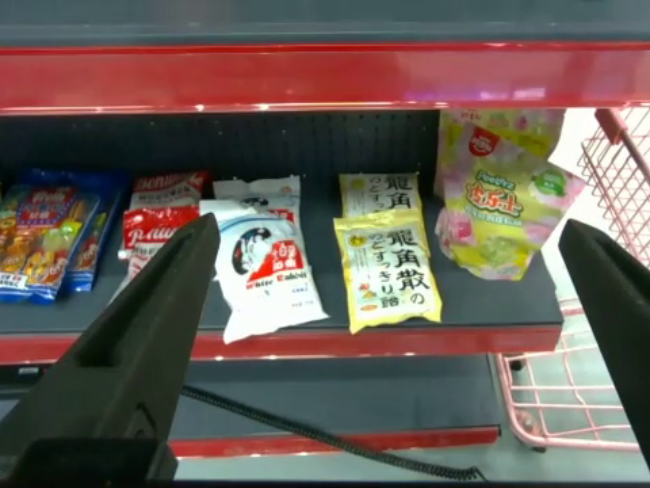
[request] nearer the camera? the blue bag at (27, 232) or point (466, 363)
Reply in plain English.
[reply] The blue bag at (27, 232), I think.
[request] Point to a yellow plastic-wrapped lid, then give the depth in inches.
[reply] This image doesn't seem to have a yellow plastic-wrapped lid in it.
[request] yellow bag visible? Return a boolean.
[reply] True
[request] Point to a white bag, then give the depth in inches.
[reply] (263, 258), 23.8 inches
